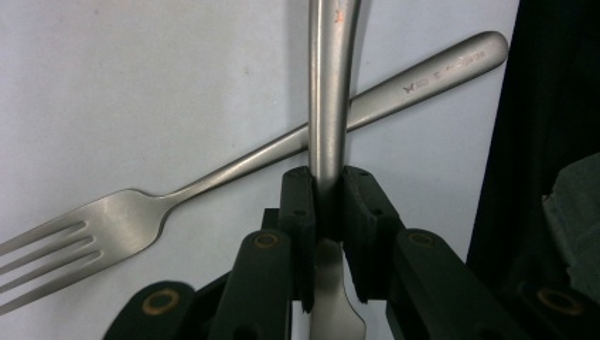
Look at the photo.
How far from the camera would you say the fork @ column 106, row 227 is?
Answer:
11.0 cm
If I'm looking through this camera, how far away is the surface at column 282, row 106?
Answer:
10.7 cm
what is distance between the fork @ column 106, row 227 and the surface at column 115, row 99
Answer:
4.6 cm
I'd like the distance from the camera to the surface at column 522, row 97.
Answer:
14.6 cm
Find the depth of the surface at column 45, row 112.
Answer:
10.8 cm
